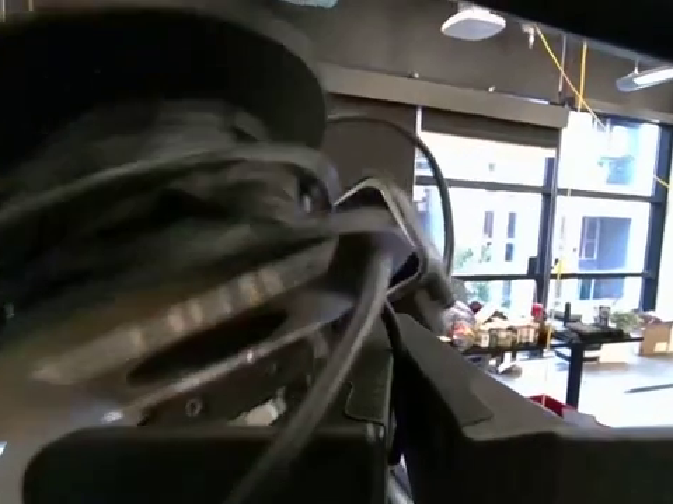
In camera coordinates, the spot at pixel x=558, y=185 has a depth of 418.9 cm.
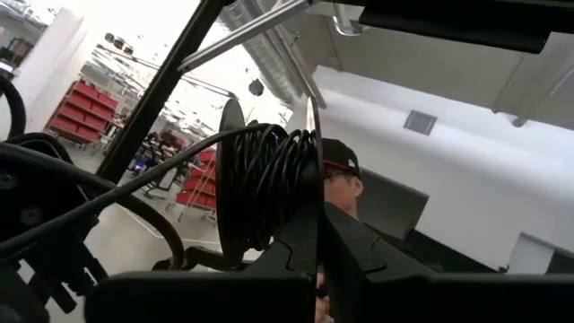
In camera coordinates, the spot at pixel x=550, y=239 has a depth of 246.3 cm.
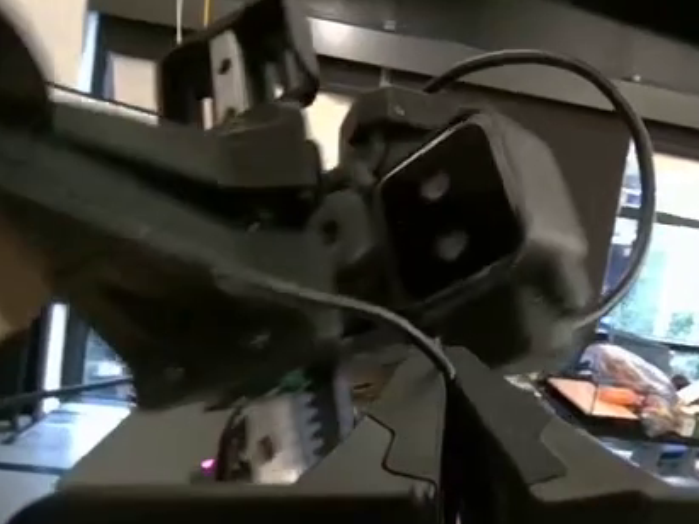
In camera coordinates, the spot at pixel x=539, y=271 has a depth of 13.8 cm.
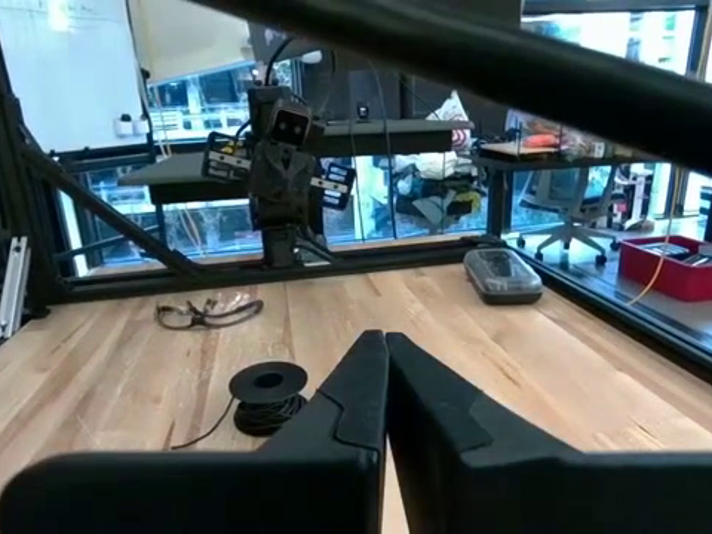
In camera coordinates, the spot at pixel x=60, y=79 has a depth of 256.5 cm.
